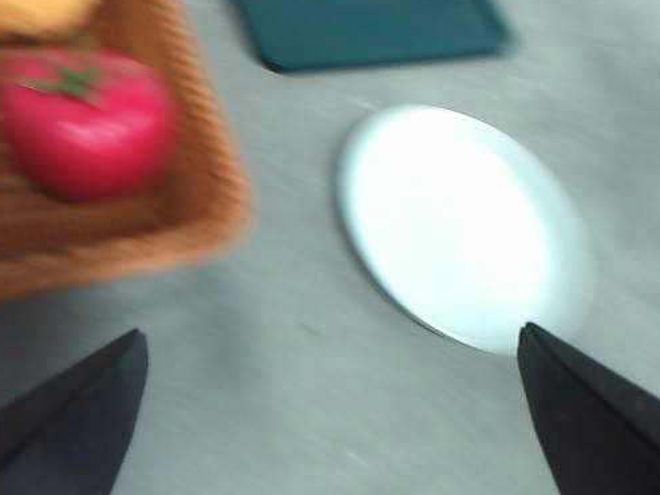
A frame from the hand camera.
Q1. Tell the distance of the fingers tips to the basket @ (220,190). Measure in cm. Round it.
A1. About 21 cm from the basket @ (220,190).

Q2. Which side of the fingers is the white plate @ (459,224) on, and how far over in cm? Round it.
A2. 9 cm to the right to line up with the white plate @ (459,224).

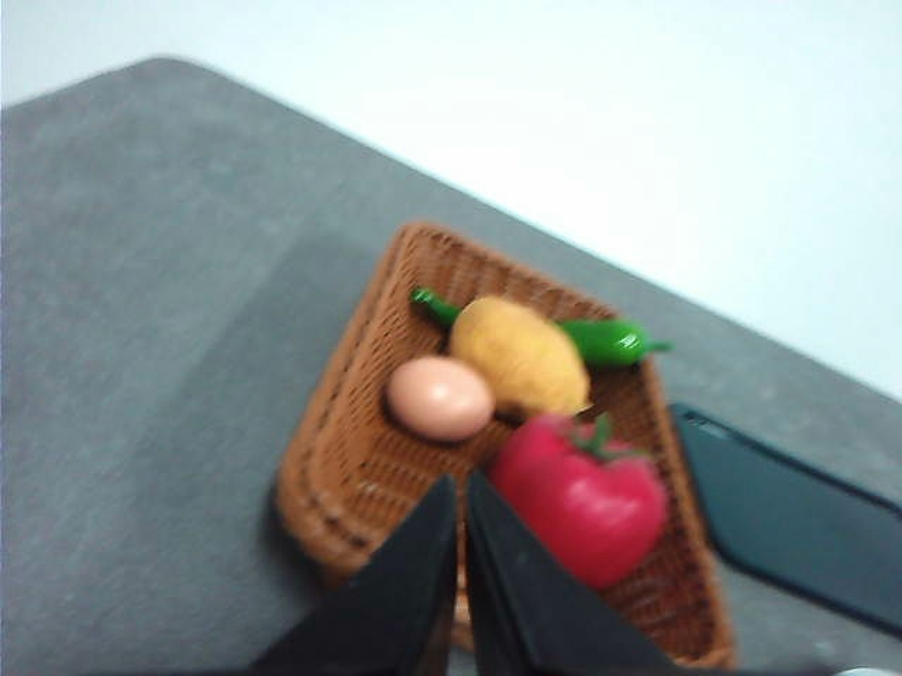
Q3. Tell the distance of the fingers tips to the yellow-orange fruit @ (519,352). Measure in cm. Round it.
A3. About 25 cm from the yellow-orange fruit @ (519,352).

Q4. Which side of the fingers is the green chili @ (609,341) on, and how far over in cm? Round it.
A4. 10 cm to the right to line up with the green chili @ (609,341).

